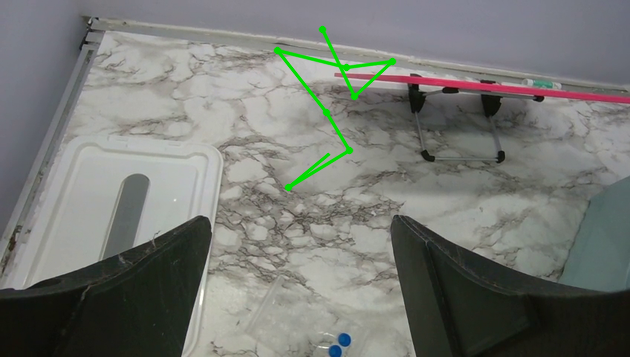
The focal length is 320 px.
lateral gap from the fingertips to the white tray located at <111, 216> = 25.7 cm to the left.
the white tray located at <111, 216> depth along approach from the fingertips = 15.2 cm.
